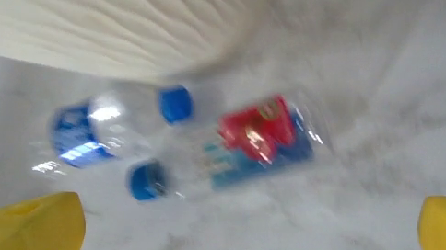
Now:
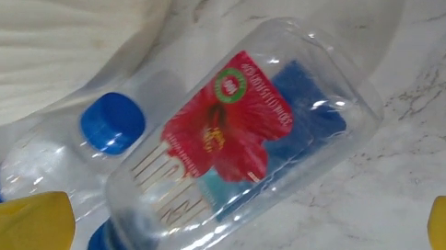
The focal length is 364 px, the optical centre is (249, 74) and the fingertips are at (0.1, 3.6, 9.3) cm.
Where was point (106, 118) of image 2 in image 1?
[177, 99]
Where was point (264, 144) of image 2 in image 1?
[275, 145]
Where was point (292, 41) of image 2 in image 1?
[306, 100]
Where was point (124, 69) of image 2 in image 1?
[194, 75]
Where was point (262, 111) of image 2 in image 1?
[280, 128]
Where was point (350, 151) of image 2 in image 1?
[309, 170]
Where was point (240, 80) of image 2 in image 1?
[275, 109]
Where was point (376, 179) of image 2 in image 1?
[317, 194]
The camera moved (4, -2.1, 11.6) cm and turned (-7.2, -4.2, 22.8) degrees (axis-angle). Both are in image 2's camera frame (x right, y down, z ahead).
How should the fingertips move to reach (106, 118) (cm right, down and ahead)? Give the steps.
Same point in image 1: (177, 99)
Lens distortion: small
Without the rotation = (177, 99) rotated by (7.2, 4.2, -22.8) degrees = (210, 75)
Disparity in x = 210 − 106 = 104 px
Pixels from centre = 210 − 249 = -39 px
Depth = (focal length × move right − pixels from centre × move ahead) / disparity = (364 × 4 − (-39) × 11.6) / 104 = (1456 − (-452.4)) / 104 = 1908.4 / 104 = 18.4 cm
Right of the camera = (x − centre x) × depth / focal length = (106 − 249) × 18.4 / 364 = -7.2 cm
Down from the camera = (y − centre y) × depth / focal length = (118 − 74) × 18.4 / 364 = 2.2 cm
From the fingertips = (right, down, depth) − fingertips = (-7.2, 2.2, 18.4) − (0.1, 3.6, 9.3) = (-7.3, -1.4, 9.1) cm
Between the fingers? no
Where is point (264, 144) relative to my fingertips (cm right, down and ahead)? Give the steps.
Same point in image 1: (275, 145)
Lens distortion: small
Without the rotation = (275, 145) rotated by (7.2, 4.2, -22.8) degrees = (317, 79)
Disparity in y = 79 − 144 = -65 px
Pixels from centre = 79 − 74 = 5 px
Depth = (focal length × move down − pixels from centre × move ahead) / disparity = (364 × (-2.1) − 5 × 11.6) / (-65) = (-764.4 − 58) / (-65) = -822.4 / (-65) = 12.7 cm
Right of the camera = (x − centre x) × depth / focal length = (264 − 249) × 12.7 / 364 = 0.5 cm
Down from the camera = (y − centre y) × depth / focal length = (144 − 74) × 12.7 / 364 = 2.4 cm
From the fingertips = (right, down, depth) − fingertips = (0.5, 2.4, 12.7) − (0.1, 3.6, 9.3) = (0.4, -1.2, 3.4) cm
Between the fingers? no
